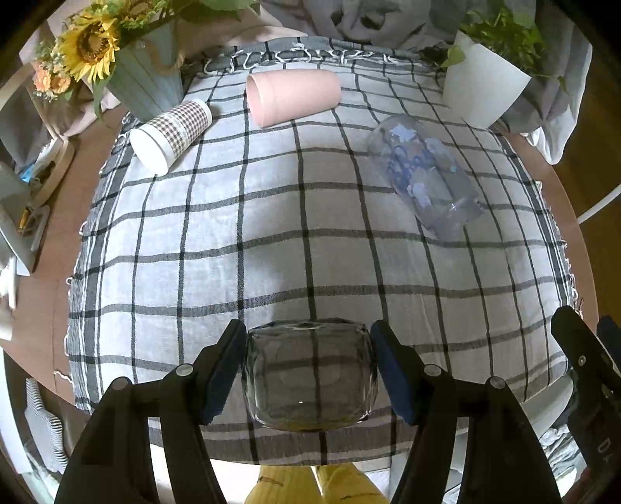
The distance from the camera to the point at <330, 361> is 9 centimetres.
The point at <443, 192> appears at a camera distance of 17 centimetres.
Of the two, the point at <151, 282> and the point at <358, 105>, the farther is the point at <358, 105>.
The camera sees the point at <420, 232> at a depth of 22 centimetres.
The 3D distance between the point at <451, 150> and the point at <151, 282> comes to 40 centimetres.
